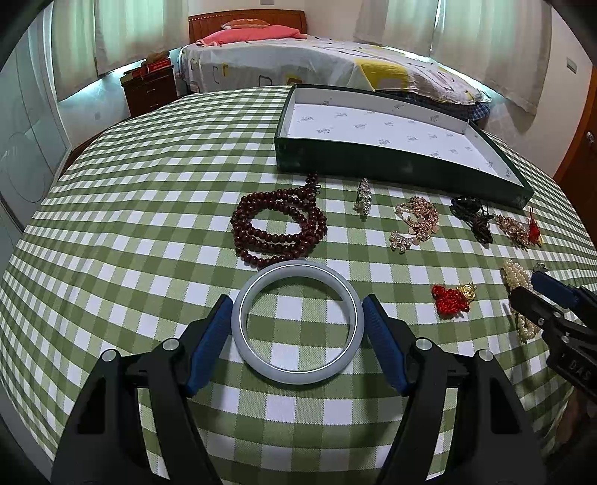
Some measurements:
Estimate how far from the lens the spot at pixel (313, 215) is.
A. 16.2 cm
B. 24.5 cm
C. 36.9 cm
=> A
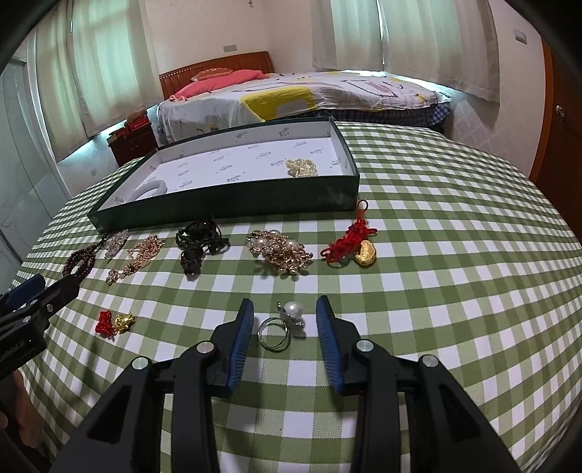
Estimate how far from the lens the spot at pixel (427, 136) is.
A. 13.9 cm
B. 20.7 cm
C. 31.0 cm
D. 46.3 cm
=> C
